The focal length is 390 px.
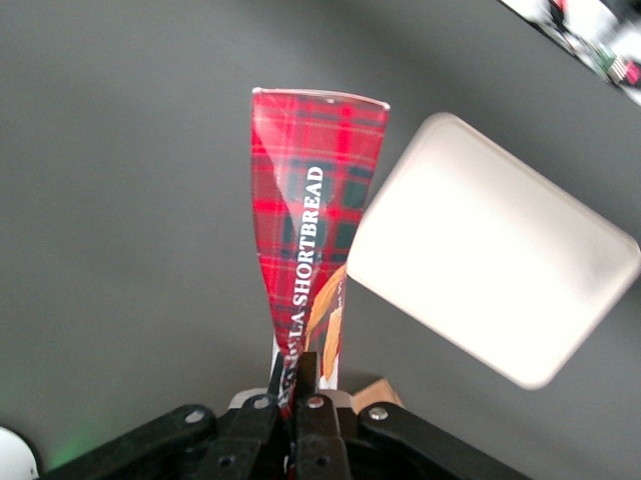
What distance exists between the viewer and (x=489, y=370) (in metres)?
0.597

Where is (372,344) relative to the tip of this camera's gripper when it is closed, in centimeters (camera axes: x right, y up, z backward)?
(8.6, -9.9, -42.8)

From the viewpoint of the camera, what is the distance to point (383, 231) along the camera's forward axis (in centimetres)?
55.7

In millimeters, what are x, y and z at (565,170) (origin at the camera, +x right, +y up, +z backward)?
(339, 105, -540)

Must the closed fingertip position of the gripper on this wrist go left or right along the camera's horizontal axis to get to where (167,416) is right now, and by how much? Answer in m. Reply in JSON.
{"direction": "left", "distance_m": 0.033}

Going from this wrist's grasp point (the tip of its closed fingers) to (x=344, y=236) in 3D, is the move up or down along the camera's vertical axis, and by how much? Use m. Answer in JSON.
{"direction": "up", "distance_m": 0.055}

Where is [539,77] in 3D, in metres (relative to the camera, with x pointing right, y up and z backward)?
(0.290, 0.226, -0.519)

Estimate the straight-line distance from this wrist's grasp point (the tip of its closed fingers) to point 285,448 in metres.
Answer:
0.042

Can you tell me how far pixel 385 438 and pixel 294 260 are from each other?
57 mm

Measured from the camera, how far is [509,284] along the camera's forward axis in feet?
1.873

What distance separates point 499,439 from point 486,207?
0.376 m

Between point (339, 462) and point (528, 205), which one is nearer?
point (339, 462)

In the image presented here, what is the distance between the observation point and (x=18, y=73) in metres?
0.528

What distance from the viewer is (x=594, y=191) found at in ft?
1.789

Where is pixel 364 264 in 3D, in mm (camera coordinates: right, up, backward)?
(59, -28, -566)

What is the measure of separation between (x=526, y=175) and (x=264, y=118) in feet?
1.711

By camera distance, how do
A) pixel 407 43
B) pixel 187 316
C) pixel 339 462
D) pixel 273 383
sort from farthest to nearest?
pixel 187 316 > pixel 407 43 > pixel 273 383 > pixel 339 462

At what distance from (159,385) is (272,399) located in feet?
1.886

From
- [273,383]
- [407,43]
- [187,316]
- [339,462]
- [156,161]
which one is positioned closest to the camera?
[339,462]

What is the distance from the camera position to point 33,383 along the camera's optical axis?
615 millimetres

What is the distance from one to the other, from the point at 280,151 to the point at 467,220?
0.485 m

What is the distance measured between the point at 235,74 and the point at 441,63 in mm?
276

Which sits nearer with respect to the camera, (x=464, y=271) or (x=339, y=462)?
(x=339, y=462)

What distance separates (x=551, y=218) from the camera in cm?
55.2

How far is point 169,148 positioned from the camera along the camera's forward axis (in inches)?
21.38

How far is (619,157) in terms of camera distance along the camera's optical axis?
21.11 inches

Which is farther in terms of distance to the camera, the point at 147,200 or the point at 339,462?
the point at 147,200
